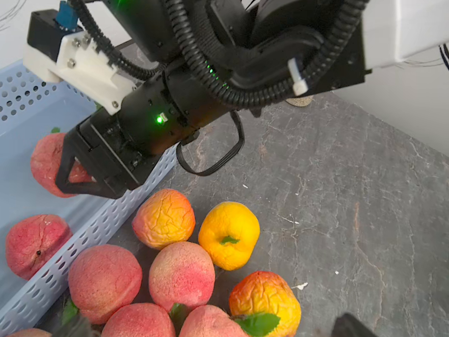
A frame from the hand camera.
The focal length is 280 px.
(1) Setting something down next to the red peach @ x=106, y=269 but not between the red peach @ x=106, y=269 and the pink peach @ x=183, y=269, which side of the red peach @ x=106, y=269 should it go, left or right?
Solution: Left
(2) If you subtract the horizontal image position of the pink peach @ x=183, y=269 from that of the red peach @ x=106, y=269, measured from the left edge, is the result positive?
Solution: No
